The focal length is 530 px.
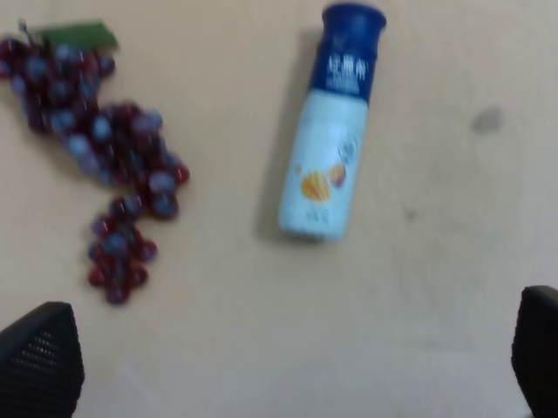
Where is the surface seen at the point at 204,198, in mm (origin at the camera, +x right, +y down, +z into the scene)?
(-62, -9, 424)

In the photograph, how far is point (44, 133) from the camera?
43.5cm

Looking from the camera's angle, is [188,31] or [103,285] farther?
[188,31]

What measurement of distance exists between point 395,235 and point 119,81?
10.19 inches

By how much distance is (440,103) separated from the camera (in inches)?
16.29

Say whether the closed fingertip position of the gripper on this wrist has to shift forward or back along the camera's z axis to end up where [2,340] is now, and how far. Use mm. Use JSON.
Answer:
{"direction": "back", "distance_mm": 21}

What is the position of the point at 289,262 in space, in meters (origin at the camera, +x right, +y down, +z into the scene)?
(0.006, 0.041, 0.409)

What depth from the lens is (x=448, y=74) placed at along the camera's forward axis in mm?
416

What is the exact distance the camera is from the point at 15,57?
1.340 feet

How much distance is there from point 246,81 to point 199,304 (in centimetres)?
18.3

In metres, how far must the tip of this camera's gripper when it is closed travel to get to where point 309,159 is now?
0.260

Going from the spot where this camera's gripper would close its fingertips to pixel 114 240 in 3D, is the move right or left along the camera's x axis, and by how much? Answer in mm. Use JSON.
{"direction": "left", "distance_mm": 125}

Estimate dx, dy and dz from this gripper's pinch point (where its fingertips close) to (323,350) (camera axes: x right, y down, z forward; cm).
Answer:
(2.7, 7.7, 27.7)

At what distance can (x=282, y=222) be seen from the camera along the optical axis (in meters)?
0.376

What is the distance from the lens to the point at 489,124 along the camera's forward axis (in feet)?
1.336

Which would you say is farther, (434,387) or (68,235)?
(68,235)

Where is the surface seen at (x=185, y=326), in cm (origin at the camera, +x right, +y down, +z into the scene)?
(-7.4, 9.0, 41.1)

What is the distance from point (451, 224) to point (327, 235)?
0.100 metres

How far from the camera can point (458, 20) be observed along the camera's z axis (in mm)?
422

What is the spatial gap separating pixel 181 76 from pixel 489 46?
0.245m

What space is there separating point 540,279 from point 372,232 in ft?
0.404

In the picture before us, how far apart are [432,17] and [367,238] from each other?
18.3cm

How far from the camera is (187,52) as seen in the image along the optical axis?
17.48 inches

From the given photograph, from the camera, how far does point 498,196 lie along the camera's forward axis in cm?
39.9
